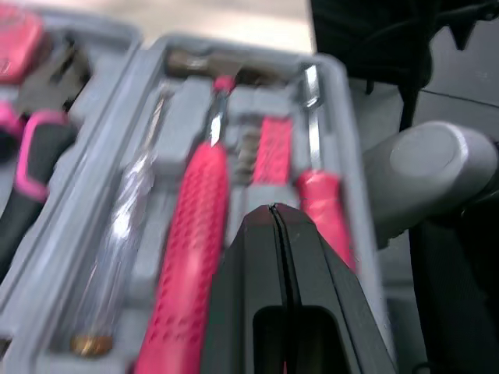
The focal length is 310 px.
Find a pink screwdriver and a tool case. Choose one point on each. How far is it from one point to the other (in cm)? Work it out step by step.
Pink screwdriver: at (172, 344), depth ≈ 9.6 cm
Tool case: at (51, 294), depth ≈ 10.5 cm
Offset across the image ≈ 4.6 cm
Depth offset = 10.5 - 9.6 = 0.9 cm
Total distance = sqrt(offset across the image^2 + depth offset^2) = sqrt(4.6^2 + 0.9^2) = 4.7 cm
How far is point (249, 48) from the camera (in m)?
0.195
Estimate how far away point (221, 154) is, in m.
0.144
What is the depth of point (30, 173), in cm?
12.6
